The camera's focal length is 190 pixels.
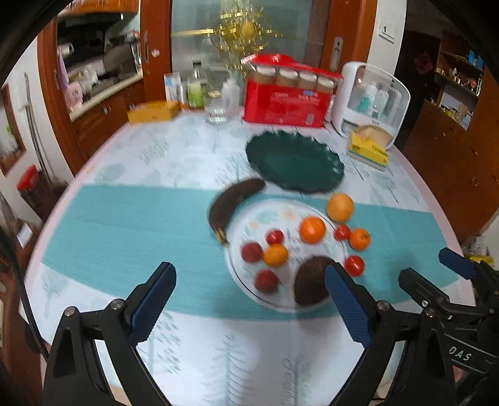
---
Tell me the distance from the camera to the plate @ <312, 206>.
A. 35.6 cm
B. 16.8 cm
A.

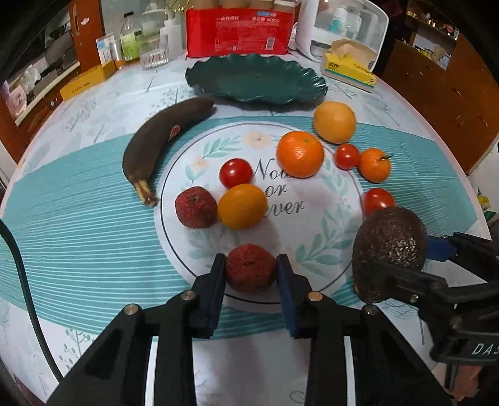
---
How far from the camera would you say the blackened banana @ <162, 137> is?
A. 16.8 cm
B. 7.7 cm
A.

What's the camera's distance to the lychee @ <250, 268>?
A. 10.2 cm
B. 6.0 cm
A.

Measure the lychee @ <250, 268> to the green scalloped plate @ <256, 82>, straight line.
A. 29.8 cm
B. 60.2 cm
A.

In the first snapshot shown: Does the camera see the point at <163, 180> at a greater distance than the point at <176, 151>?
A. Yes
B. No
B.

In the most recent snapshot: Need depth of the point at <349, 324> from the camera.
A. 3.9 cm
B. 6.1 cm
B.

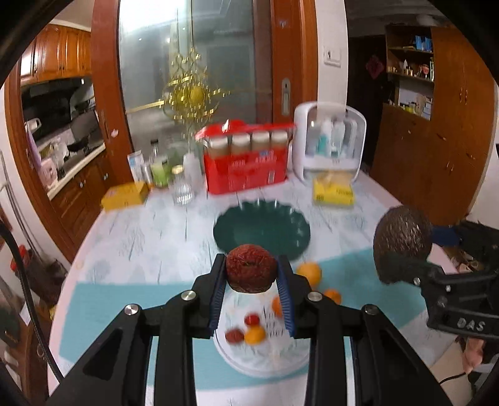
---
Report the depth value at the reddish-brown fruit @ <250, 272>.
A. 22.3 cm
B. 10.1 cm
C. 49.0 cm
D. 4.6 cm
B.

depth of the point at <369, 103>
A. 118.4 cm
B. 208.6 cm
B.

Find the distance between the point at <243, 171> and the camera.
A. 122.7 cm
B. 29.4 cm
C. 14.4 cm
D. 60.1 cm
D.

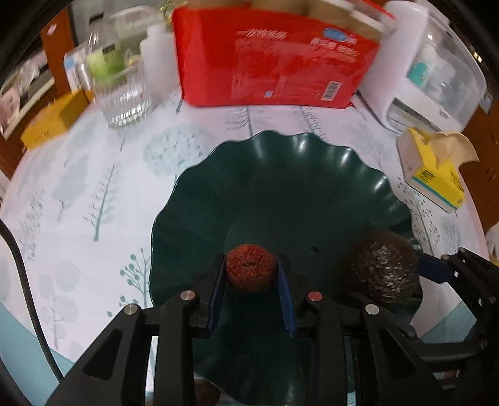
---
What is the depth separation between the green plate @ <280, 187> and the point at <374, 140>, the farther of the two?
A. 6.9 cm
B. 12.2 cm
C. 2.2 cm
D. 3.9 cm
A.

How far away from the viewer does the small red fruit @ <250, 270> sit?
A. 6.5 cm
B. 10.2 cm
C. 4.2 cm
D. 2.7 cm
B.

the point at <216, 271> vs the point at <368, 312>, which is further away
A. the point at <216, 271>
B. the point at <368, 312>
A.

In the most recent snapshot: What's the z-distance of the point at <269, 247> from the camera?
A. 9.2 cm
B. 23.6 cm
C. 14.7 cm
C.

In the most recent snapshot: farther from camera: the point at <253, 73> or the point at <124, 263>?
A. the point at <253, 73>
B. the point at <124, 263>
A.

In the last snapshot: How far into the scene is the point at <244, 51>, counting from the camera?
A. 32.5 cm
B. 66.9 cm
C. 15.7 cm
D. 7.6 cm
C.

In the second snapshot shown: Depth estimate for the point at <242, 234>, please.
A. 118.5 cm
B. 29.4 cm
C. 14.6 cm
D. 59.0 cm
C.

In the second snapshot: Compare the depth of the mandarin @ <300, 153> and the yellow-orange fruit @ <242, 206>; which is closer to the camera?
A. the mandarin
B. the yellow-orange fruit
B.

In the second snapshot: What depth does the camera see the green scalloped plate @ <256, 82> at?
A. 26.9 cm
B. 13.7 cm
A.

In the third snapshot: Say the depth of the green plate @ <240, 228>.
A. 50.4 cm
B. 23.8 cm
A.

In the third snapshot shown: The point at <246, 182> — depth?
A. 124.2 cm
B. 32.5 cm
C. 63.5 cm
C.

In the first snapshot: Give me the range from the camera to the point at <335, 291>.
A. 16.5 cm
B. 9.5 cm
B.

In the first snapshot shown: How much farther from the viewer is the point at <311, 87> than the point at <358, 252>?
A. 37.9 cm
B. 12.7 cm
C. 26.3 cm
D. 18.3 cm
D.

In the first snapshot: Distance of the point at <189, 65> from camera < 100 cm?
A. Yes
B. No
A.

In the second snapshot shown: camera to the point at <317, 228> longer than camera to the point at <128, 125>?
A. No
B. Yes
A.

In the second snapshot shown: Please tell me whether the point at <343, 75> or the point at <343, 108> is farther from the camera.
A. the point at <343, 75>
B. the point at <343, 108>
A.

